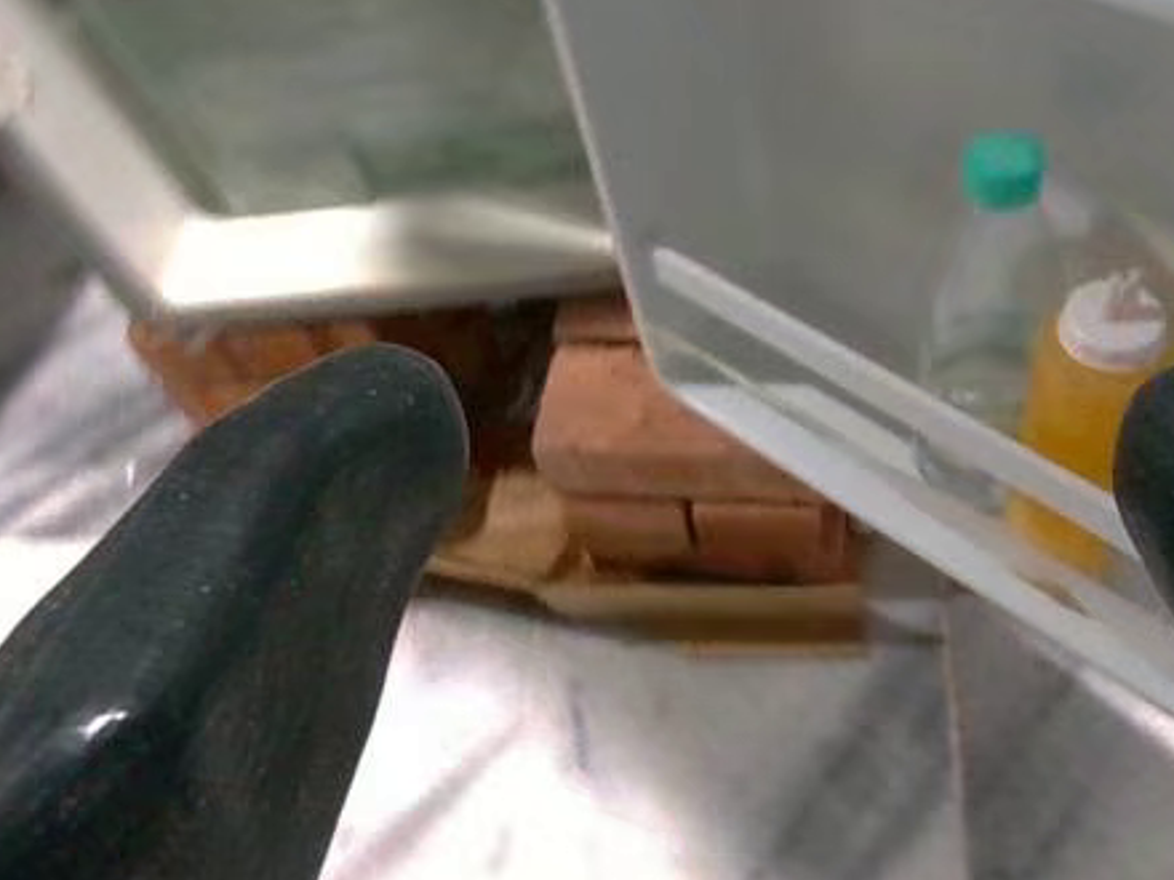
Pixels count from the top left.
Is the teal cap at pixel (999, 161) narrow enough for a 1.3 centimetres grip? Yes or no?
Answer:
no
Direction in the image for moving the teal cap at pixel (999, 161) to the orange bottle? Answer up or down.
Answer:
down
